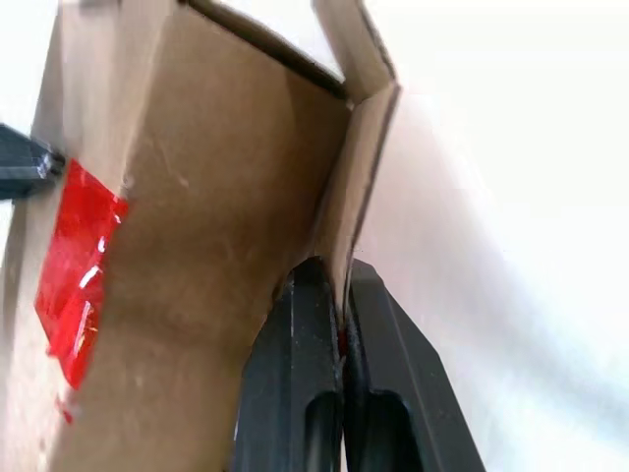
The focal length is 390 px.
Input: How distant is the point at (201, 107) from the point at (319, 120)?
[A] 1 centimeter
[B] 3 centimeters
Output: B
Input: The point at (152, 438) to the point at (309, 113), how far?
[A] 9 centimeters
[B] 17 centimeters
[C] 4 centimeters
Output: A
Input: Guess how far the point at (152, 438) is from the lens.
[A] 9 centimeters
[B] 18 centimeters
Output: A
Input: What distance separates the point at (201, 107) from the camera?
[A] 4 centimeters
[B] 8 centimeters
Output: B
